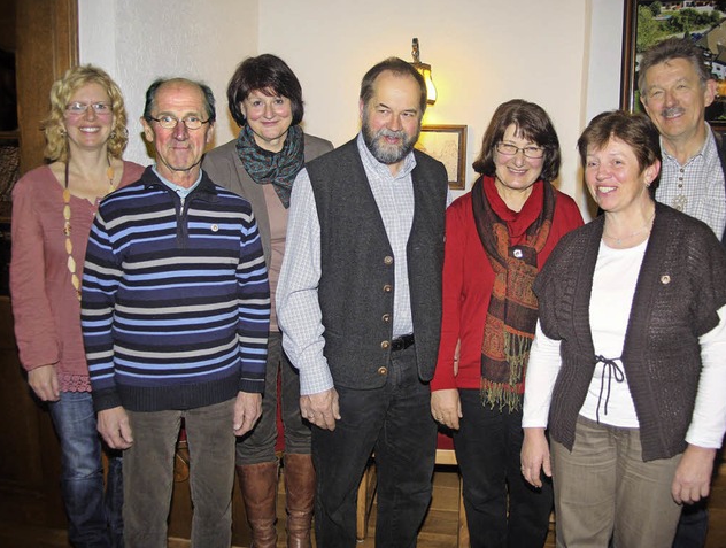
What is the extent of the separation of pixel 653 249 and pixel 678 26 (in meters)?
2.40

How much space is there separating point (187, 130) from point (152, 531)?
1162mm

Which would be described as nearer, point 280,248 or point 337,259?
point 337,259

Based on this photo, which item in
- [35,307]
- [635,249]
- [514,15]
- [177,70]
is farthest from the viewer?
[514,15]

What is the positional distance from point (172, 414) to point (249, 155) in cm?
90

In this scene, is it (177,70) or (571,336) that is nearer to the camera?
(571,336)

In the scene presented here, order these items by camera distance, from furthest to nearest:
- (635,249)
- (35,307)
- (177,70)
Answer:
1. (177,70)
2. (35,307)
3. (635,249)

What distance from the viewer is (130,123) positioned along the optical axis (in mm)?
2566

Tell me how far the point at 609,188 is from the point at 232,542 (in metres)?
1.97

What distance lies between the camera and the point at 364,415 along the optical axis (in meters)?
1.85

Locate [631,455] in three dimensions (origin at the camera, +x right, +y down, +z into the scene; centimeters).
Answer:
(67, 45, 156)

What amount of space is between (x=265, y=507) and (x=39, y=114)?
1.76m

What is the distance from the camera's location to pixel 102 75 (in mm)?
2086

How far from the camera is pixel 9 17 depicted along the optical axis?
2450 millimetres

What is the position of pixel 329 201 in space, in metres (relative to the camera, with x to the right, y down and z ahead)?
(-0.10, -0.21, 1.80)

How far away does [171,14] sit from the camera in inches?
114

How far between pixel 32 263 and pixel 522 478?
1.66 meters

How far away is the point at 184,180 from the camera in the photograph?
5.95 ft

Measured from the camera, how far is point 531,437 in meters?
1.72

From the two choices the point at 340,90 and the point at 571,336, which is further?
the point at 340,90

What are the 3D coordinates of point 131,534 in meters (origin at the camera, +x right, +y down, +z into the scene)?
(-0.67, 0.75, 1.79)

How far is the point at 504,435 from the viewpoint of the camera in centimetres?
191

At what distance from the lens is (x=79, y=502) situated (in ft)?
6.85
